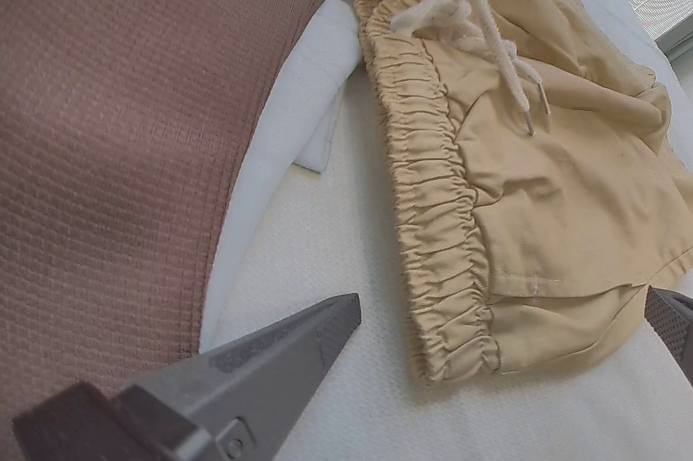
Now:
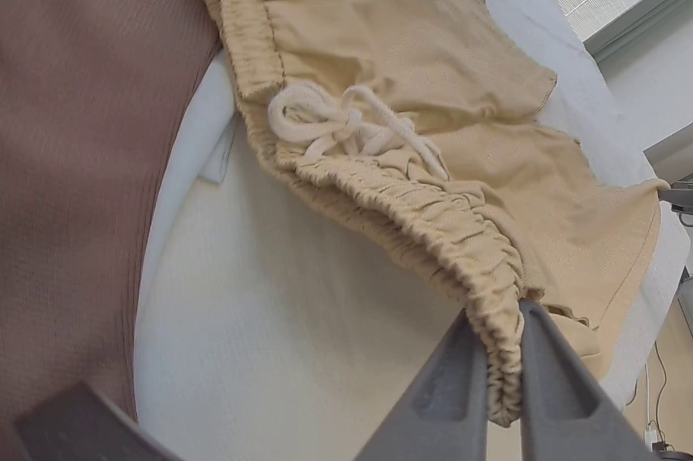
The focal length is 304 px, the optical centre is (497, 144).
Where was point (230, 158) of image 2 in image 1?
[336, 136]
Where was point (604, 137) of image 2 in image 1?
[689, 142]
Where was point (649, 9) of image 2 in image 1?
out of view
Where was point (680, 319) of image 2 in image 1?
out of view
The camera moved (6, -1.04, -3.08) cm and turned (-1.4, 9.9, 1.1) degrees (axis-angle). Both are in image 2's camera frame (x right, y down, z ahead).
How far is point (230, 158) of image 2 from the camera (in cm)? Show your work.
Match in image 1: (336, 136)
Lens distortion: too large to triangulate
Depth ≈ 13.1 cm
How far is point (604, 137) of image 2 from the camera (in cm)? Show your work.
Match in image 1: (689, 142)
Lens distortion: too large to triangulate
Depth ≈ 72.2 cm
